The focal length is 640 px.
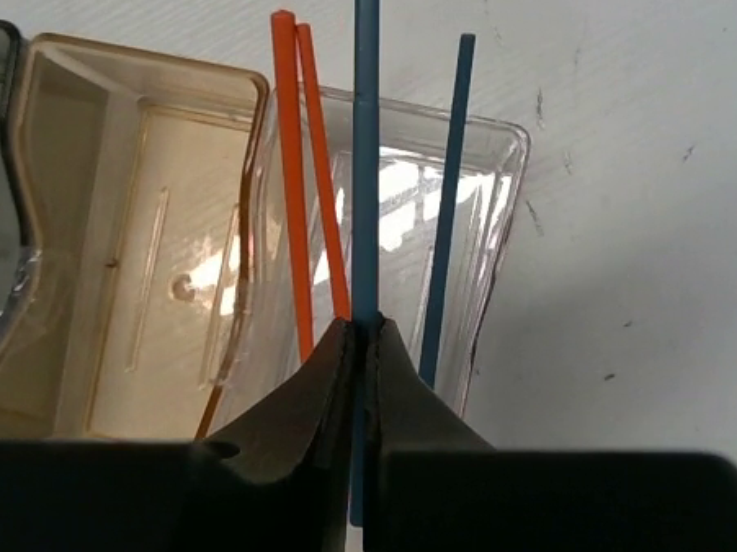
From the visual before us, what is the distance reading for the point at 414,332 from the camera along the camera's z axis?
0.257 metres

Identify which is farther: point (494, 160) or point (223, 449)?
point (494, 160)

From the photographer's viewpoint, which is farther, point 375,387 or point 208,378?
point 208,378

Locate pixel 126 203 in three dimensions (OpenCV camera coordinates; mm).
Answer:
(-101, -30, 270)

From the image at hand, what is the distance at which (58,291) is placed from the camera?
24.5 cm

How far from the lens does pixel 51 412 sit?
0.263 m

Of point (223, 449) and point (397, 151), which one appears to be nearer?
point (223, 449)

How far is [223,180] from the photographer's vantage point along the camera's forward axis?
26.4 cm

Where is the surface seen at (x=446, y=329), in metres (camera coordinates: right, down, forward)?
(0.031, 0.021, 0.255)

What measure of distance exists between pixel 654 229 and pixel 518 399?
0.085 metres

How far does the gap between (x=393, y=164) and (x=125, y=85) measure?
0.357 feet

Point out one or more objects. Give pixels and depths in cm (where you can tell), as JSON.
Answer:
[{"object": "clear bin", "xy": [499, 190]}, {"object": "orange bin", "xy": [147, 270], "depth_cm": 27.0}, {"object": "thin blue stick", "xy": [368, 61]}]

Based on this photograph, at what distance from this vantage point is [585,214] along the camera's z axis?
0.809ft

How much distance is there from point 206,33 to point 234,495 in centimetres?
25.5

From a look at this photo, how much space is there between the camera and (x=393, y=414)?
9.1 centimetres

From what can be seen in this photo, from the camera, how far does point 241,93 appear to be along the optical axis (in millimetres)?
221

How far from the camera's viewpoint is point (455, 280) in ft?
0.834

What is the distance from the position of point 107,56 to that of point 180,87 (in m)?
0.029
